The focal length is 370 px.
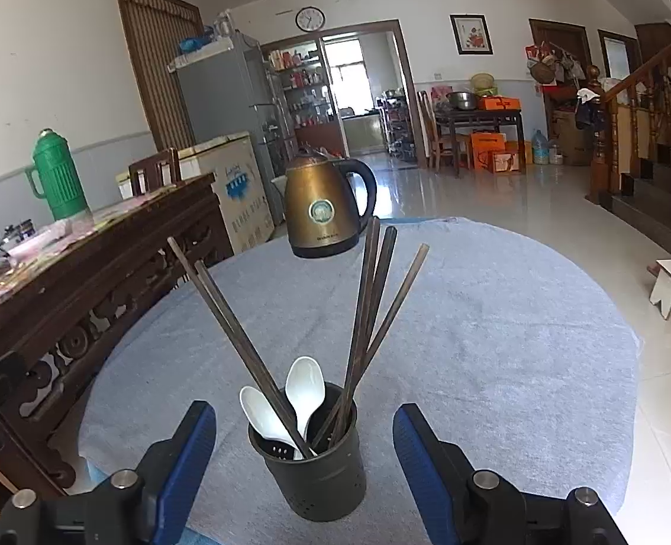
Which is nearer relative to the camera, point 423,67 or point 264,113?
point 264,113

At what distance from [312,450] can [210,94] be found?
10.391 feet

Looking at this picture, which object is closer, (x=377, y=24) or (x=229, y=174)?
(x=229, y=174)

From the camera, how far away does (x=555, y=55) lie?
3.561 meters

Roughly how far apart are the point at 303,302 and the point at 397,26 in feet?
14.954

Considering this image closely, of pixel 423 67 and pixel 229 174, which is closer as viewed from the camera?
pixel 229 174

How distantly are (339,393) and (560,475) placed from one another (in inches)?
8.82

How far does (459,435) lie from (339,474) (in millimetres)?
147

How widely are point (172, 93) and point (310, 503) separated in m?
3.246

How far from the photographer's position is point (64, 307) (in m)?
0.501

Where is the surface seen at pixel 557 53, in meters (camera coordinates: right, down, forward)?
(3.022, -3.001, 3.545)

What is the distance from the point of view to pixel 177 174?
143.4 cm

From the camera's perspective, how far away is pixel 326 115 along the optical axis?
447.9cm

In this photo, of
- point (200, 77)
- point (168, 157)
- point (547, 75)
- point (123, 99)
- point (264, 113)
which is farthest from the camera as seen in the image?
point (547, 75)

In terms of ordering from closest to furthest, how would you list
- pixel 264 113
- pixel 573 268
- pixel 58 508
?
pixel 58 508
pixel 573 268
pixel 264 113

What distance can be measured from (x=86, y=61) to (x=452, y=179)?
11.331ft

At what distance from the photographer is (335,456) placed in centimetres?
22.3

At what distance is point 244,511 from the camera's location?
272 mm

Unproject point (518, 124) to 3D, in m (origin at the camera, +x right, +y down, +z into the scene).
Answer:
(2.083, -1.706, 3.509)

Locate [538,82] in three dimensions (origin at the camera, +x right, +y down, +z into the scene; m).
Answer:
(2.705, -2.551, 3.775)

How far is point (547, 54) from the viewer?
11.741ft

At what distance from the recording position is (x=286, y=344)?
1.687ft

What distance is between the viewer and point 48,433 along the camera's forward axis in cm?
41.1
